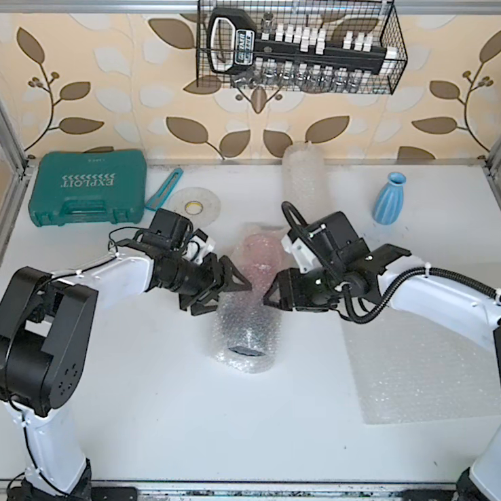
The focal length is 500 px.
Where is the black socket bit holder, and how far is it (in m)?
(236, 42), 0.858 m
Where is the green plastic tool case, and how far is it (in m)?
(109, 184), 1.119 m
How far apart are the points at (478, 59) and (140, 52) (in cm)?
70.5
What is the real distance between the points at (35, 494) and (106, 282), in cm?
30.9
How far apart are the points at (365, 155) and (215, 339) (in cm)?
64.0
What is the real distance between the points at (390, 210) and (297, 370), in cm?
39.7
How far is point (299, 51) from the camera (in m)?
0.838
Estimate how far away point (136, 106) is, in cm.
114.0
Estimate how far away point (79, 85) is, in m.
1.095
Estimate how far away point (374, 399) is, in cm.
86.5
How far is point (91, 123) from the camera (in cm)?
118.2
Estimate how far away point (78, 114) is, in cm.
115.1
